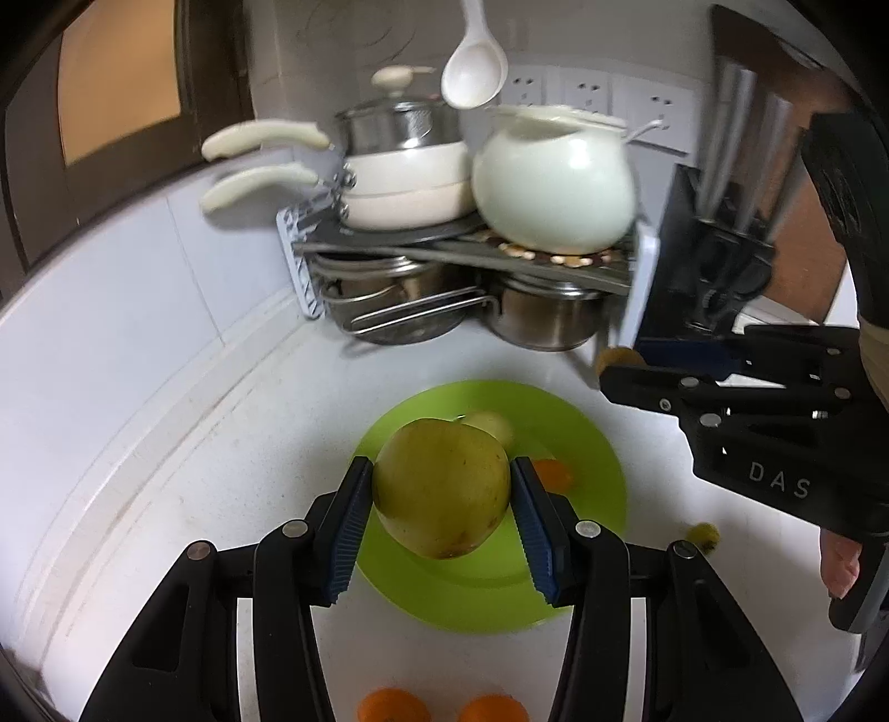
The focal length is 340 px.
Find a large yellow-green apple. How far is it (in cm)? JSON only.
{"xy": [439, 475], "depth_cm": 9.8}
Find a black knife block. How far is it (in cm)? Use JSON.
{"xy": [708, 266], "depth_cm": 20.5}
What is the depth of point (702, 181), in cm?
16.5
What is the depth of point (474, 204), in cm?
33.4
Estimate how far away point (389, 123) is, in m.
0.27
